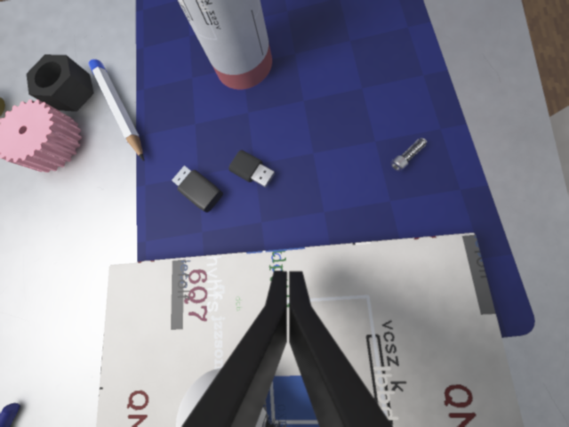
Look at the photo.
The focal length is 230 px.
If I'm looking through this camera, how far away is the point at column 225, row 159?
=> Roughly 172mm.
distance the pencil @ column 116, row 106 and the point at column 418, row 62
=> Roughly 236mm.
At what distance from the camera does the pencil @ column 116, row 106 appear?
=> Roughly 182mm.
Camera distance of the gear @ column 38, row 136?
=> Roughly 172mm.
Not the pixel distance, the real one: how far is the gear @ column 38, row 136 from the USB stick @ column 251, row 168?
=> Roughly 167mm.
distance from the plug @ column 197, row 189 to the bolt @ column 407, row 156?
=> Roughly 143mm.
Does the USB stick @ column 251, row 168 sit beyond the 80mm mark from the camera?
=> Yes.
